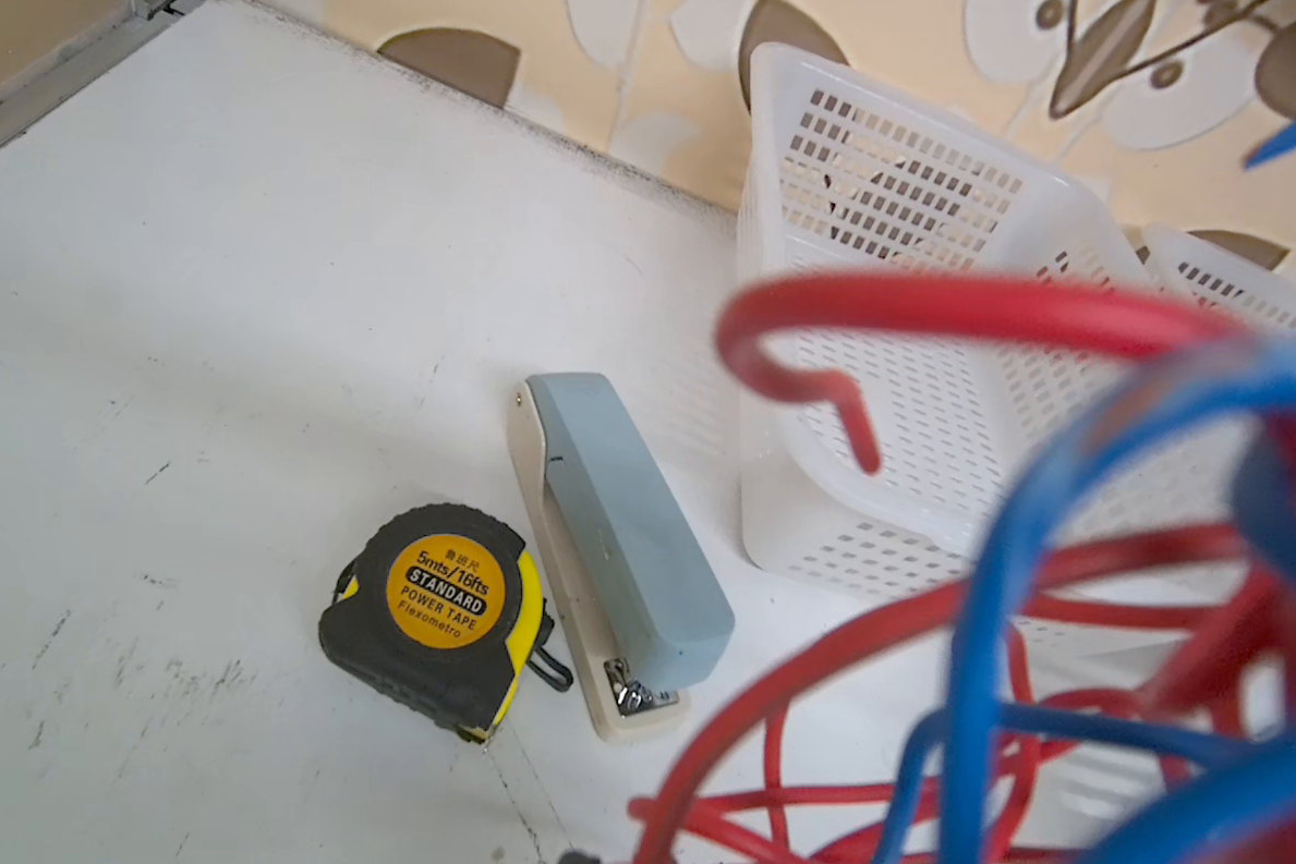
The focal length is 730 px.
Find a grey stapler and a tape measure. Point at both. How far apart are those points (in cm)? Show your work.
Grey stapler: pixel (617, 539), depth ≈ 26.3 cm
Tape measure: pixel (441, 615), depth ≈ 25.2 cm
Offset across the image ≈ 6.5 cm
Depth offset = 26.3 - 25.2 = 1.1 cm
Distance = sqrt(offset across the image^2 + depth offset^2) = sqrt(6.5^2 + 1.1^2) = 6.6 cm
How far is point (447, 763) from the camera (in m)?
0.259
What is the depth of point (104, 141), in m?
0.373
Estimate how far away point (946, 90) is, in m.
0.491
